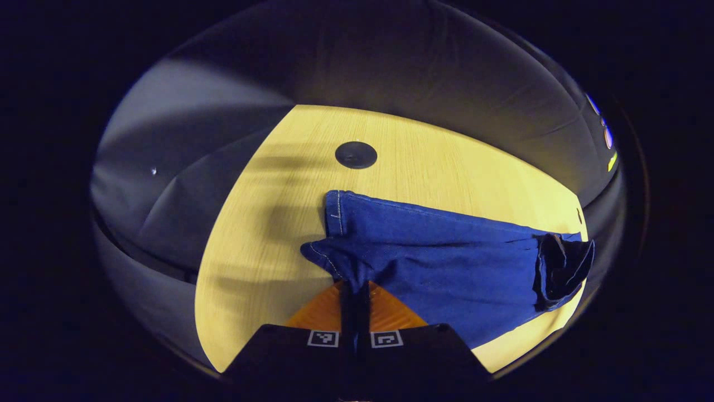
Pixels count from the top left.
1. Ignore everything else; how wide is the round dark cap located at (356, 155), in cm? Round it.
Best guess: 6 centimeters.
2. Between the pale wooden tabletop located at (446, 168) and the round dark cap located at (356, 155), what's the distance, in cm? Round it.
13 centimeters
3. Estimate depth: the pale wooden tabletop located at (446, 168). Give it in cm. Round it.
That's 23 centimeters.
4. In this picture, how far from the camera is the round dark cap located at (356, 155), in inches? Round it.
Roughly 9 inches from the viewpoint.
